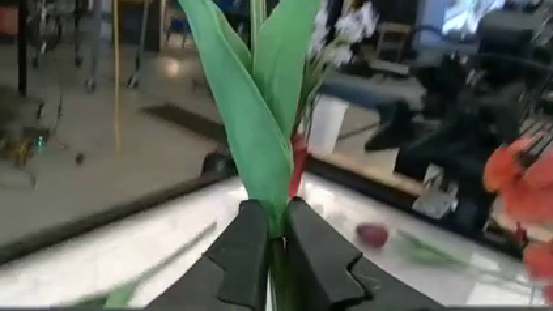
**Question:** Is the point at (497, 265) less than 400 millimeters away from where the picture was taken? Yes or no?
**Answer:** No.

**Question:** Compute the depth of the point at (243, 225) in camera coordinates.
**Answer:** The depth is 9.0 centimeters.

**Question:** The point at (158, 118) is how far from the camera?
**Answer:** Roughly 362.3 centimeters.

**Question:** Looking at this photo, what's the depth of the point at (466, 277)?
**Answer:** Depth: 61.6 centimeters.

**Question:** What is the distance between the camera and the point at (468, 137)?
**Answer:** The camera is 50.8 centimeters from the point at (468, 137).

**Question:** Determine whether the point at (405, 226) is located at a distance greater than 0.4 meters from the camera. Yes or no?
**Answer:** Yes.

